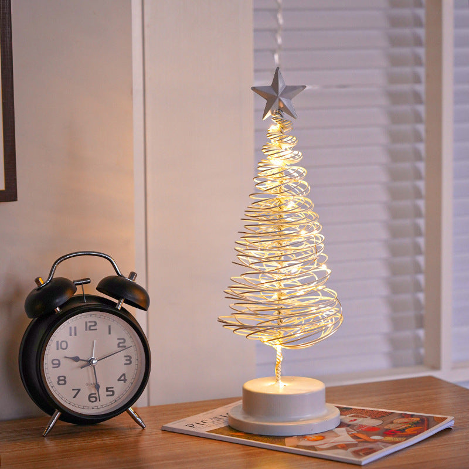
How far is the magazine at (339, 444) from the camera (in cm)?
102.2
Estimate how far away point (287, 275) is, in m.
1.04
